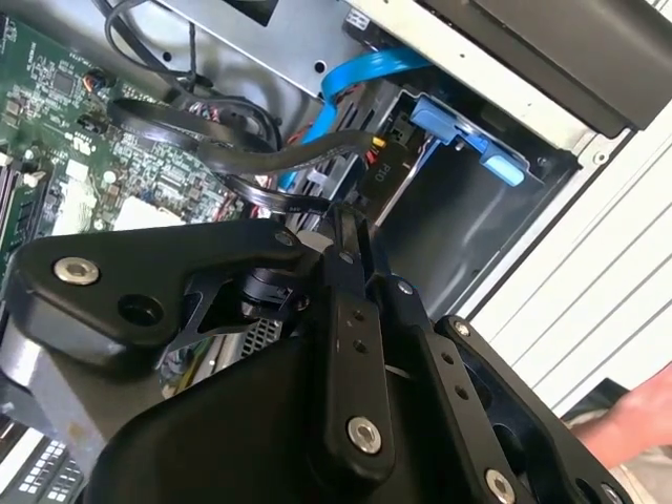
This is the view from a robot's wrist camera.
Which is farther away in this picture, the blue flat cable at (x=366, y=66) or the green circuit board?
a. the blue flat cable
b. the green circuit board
b. the green circuit board
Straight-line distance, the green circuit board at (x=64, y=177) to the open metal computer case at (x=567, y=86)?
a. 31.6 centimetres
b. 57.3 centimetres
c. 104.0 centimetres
a. 31.6 centimetres
